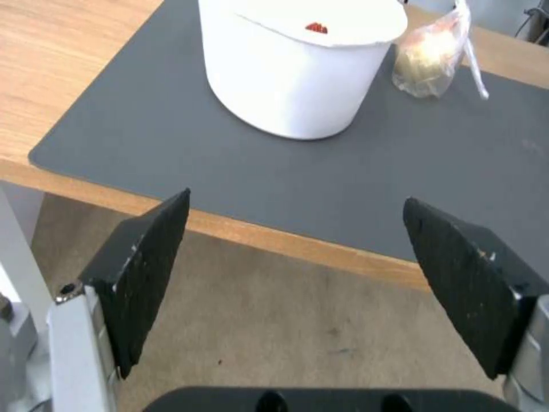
At what distance from the camera does point (201, 183) appear?
a: 481 mm b: 236 mm
-> b
Under 1000 mm from the camera, point (127, 391)?
a: No b: Yes
-> b
What's the depth of point (266, 47) in this frame?
a: 228 mm b: 375 mm
-> a
Say the depth of point (320, 240).
a: 109 mm b: 229 mm
-> b
Order point (342, 235) and point (253, 376) by distance to the camera: which is closest?
a: point (342, 235) b: point (253, 376)
-> a
Could you tell me how far apart point (266, 47) and point (253, 376) really are?
a: 431 mm b: 799 mm c: 2746 mm d: 1481 mm
-> b
Find the distance between point (392, 211) and the camera.
a: 120 mm b: 263 mm c: 25 mm d: 55 mm
-> b
How far apart are point (320, 240) and point (392, 211) in real space, point to point?
a: 394 mm b: 181 mm c: 83 mm d: 38 mm
-> c
